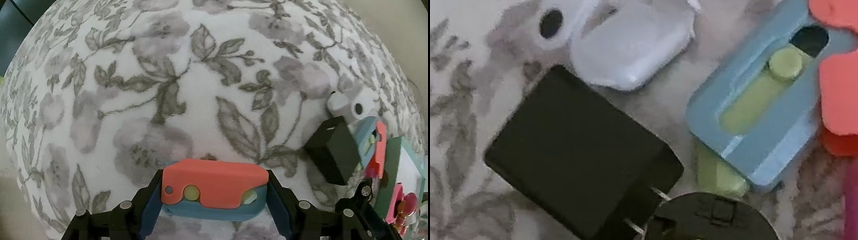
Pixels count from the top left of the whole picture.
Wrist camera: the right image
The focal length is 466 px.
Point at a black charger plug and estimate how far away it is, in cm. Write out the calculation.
Pixel: (576, 162)
Edge pixels: (546, 213), (622, 111)
Apparent size = √((622 - 546)² + (213 - 111)²) = 127 px
True size ≈ 3.8 cm
Distance from the camera = focal length × true size / apparent size = 466 × 3.8 / 127 = 13.9 cm
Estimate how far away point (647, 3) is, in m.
0.181
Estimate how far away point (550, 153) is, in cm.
13.7
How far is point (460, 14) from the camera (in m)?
0.218
